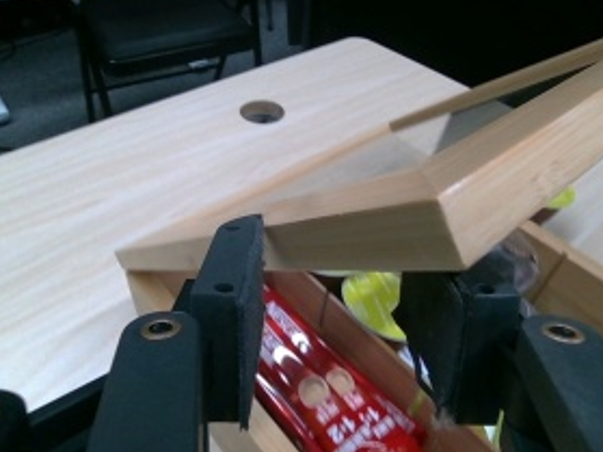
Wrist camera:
Q: Which one is more in the foreground, point [491, 331] or point [102, 65]? Reply in plain English.
A: Point [491, 331], I think.
Q: Can you tell how far point [387, 409] is from the camera? Reply in plain English.
A: Maybe 241 millimetres.
Q: camera to point [277, 264] distance pls
Reply in plain English.
A: 125 millimetres or so.
Q: How far is point [366, 50] from where the picture was taken? Reply in plain English.
A: I'd estimate 656 millimetres.
Q: Out of point [193, 135] and point [586, 297], which one is the farther away? Reply in plain English.
A: Point [193, 135] lies farther out.
Q: Please determine how far apart point [586, 297] and point [366, 50] are. Reply in plain English.
A: They're about 474 millimetres apart.
